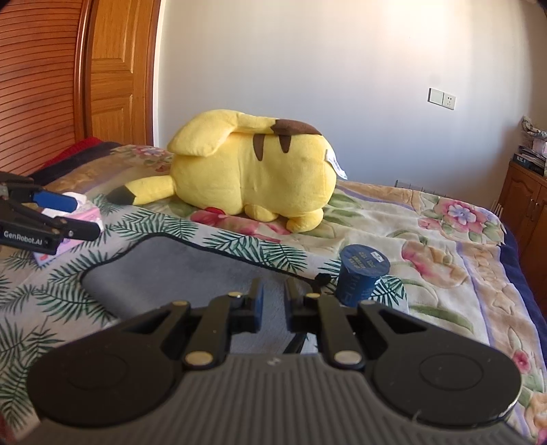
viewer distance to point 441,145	1166 mm.
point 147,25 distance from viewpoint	1177 mm.
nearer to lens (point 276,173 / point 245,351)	Point 245,351.
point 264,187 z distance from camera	502 mm.
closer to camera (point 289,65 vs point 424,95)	Point 424,95.
